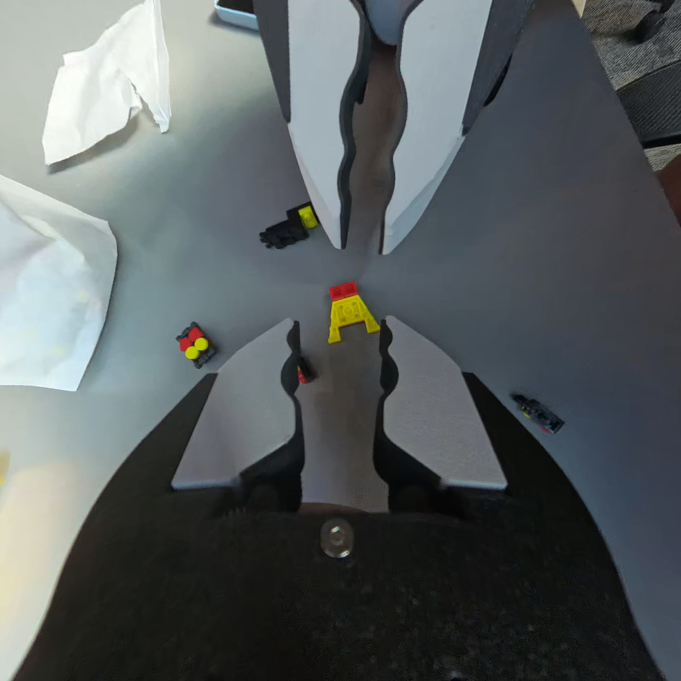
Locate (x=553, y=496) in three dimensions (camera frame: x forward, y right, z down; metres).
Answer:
(0.059, 0.044, 0.032)

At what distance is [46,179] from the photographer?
0.260 meters

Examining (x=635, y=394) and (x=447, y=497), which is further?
(x=635, y=394)

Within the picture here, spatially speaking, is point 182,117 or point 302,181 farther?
point 182,117

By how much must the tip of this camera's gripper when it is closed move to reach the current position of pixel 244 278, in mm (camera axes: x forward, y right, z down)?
(52, -66, -34)

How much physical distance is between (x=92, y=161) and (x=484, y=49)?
31.7 centimetres

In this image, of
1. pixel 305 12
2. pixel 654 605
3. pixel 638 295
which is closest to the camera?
pixel 305 12

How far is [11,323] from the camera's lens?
0.554 ft

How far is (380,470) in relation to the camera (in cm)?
7.7

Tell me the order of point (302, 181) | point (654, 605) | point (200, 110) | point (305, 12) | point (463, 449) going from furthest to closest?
1. point (200, 110)
2. point (302, 181)
3. point (654, 605)
4. point (305, 12)
5. point (463, 449)

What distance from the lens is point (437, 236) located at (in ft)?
0.573

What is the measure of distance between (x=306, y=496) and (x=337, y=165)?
166mm

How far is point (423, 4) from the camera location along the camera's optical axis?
0.092 metres

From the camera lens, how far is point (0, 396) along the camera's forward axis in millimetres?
219

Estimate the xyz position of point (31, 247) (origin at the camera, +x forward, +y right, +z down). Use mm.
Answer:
(171, -185, -56)

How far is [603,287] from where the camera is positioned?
0.150 metres

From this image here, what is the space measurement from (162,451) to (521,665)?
2.95 inches

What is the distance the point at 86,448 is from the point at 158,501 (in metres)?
0.195

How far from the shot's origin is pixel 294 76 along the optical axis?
0.356 ft

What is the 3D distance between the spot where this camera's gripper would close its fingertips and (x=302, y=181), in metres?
0.123

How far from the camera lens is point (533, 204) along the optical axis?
0.546ft

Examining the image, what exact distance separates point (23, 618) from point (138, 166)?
327 millimetres

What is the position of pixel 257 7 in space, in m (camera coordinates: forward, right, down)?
(0.101, -0.029, -0.118)

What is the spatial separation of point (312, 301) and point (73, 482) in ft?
0.658

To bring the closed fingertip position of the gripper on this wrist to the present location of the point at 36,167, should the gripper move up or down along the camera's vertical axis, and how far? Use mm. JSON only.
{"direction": "up", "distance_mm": 152}

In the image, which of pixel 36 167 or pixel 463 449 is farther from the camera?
pixel 36 167

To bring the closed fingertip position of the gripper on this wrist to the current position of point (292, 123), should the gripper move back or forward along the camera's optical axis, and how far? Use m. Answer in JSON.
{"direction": "back", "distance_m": 0.027}
